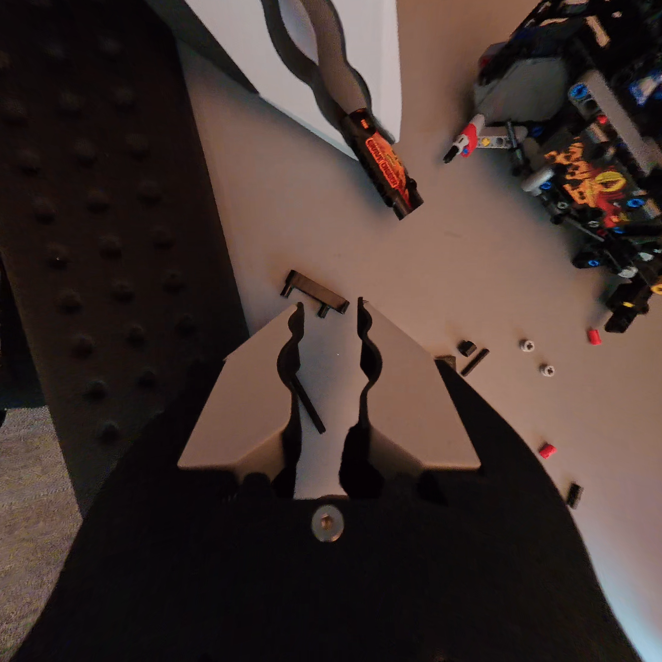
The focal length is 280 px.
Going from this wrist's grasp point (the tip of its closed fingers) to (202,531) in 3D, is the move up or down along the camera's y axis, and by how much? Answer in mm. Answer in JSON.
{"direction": "down", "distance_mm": 50}

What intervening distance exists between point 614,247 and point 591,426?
0.122 metres

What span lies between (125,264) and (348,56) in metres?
0.135

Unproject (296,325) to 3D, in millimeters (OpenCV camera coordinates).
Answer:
(-15, -2, 118)

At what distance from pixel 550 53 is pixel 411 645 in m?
0.202

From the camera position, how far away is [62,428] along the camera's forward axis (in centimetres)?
13.2

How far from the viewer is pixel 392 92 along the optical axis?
0.129 metres

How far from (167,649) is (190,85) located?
0.717 ft

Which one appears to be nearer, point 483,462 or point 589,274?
point 483,462

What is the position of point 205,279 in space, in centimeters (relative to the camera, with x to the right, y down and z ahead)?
(-6.4, -2.6, 14.1)

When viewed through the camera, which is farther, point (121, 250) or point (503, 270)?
point (503, 270)

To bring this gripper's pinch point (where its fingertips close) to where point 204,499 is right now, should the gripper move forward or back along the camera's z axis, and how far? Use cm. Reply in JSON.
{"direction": "back", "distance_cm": 9.6}

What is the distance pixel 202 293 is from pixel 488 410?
0.132m

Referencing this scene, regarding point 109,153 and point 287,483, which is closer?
point 109,153

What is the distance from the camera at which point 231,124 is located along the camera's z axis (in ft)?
0.512

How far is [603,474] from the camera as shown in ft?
0.655

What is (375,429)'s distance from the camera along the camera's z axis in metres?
0.071

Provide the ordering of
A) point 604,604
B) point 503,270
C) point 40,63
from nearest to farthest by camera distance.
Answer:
point 604,604, point 40,63, point 503,270

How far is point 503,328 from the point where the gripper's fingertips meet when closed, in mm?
119

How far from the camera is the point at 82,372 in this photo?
0.434ft

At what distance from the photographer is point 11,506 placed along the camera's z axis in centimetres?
78.8

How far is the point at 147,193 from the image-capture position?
0.134m

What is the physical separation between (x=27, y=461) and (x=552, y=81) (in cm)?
126.8

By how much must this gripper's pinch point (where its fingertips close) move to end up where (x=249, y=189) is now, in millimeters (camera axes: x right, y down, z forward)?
(-47, -66, 7)

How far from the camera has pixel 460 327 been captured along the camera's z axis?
0.181 metres

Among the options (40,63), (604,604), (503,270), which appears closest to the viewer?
(604,604)

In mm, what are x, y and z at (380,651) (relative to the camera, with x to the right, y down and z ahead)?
(7, 43, 37)
